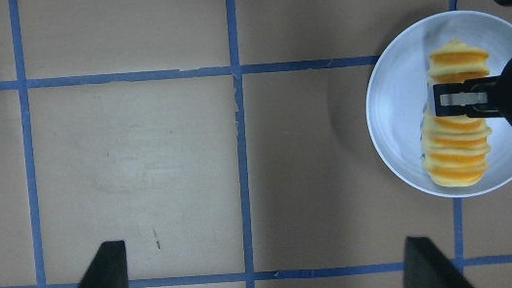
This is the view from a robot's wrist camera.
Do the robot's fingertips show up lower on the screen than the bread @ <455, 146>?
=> yes
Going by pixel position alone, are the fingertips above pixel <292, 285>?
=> yes
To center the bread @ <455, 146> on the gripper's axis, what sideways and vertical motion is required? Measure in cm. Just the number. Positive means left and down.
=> [-22.4, 4.2]
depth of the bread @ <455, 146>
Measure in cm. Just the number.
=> 47.3
